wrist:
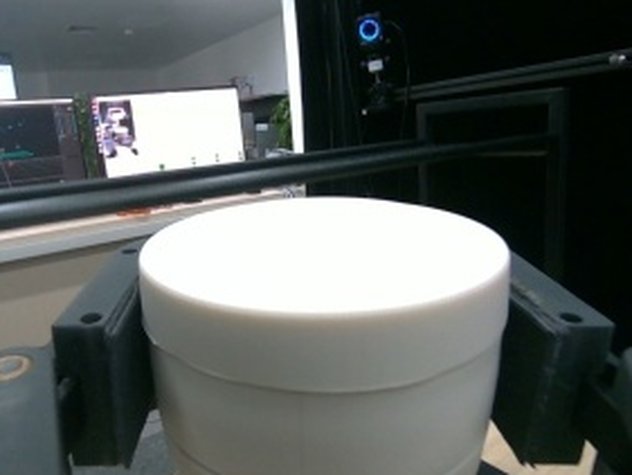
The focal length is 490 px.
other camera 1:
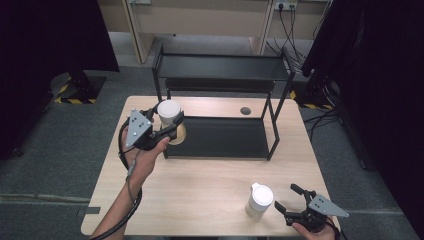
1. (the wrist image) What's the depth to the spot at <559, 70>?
Estimated at 1.015 m.
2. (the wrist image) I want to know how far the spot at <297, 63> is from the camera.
The spot at <297, 63> sits about 1.292 m away.
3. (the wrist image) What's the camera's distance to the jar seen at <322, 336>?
Its depth is about 0.062 m.
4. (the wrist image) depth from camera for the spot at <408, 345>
Roughly 0.065 m from the viewpoint.
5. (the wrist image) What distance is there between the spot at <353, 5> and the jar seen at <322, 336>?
1.370 m
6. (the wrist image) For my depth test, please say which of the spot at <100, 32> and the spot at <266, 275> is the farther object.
The spot at <100, 32> is further.
